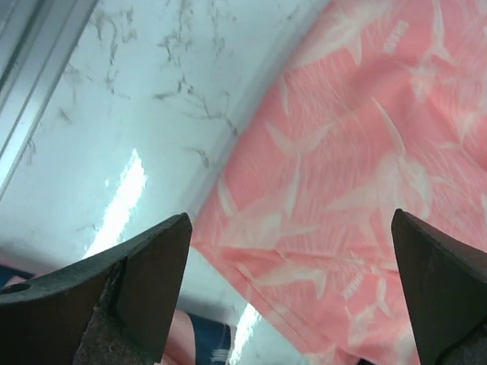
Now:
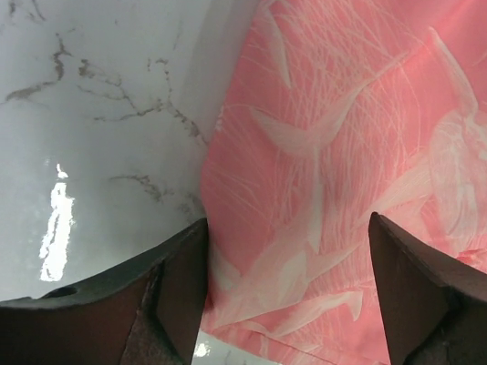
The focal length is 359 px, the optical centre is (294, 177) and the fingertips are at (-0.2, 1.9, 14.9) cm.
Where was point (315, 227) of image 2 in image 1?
[290, 202]
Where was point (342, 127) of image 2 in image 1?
[317, 146]
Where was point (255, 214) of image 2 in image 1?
[254, 178]
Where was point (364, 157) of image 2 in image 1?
[330, 169]
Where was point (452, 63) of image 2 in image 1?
[388, 120]
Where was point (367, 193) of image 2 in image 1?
[330, 193]
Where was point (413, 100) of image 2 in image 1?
[364, 140]
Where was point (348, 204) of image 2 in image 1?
[316, 195]
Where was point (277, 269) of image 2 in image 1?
[264, 217]
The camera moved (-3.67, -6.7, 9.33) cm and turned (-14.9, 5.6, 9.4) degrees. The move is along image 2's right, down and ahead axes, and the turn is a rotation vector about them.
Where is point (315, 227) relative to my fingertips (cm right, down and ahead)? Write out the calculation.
Same point in image 1: (290, 202)
Lens distortion: small
With the camera's turn undone = (290, 202) rotated by (14.9, -5.6, -9.4) degrees = (251, 111)
Disparity in y = 111 − 227 = -116 px
Pixels from centre = 111 − 177 = -66 px
Depth = (focal length × move down − pixels from centre × move ahead) ÷ disparity = (359 × (-6.7) − (-66) × 9.33) ÷ (-116) = (-2405.3 − (-615.78)) ÷ (-116) = -1789.52 ÷ (-116) = 15.4 cm
Right of the camera = (x − centre x) × depth ÷ focal length = (315 − 294) × 15.4 ÷ 359 = 0.9 cm
Down from the camera = (y − centre y) × depth ÷ focal length = (227 − 177) × 15.4 ÷ 359 = 2.1 cm
From the fingertips = (right, down, depth) − fingertips = (0.9, 2.1, 15.4) − (-0.2, 1.9, 14.9) = (1.1, 0.2, 0.5) cm
Between the fingers? yes
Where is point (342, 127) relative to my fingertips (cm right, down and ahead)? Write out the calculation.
Same point in image 1: (317, 146)
Lens distortion: small
With the camera's turn undone = (317, 146) rotated by (14.9, -5.6, -9.4) degrees = (268, 47)
Disparity in y = 47 − 127 = -80 px
Pixels from centre = 47 − 177 = -130 px
Depth = (focal length × move down − pixels from centre × move ahead) ÷ disparity = (359 × (-6.7) − (-130) × 9.33) ÷ (-80) = (-2405.3 − (-1212.9)) ÷ (-80) = -1192.4 ÷ (-80) = 14.9 cm
Right of the camera = (x − centre x) × depth ÷ focal length = (342 − 294) × 14.9 ÷ 359 = 2.0 cm
Down from the camera = (y − centre y) × depth ÷ focal length = (127 − 177) × 14.9 ÷ 359 = -2.1 cm
From the fingertips = (right, down, depth) − fingertips = (2.0, -2.1, 14.9) − (-0.2, 1.9, 14.9) = (2.2, -4.0, 0.0) cm
Between the fingers? no
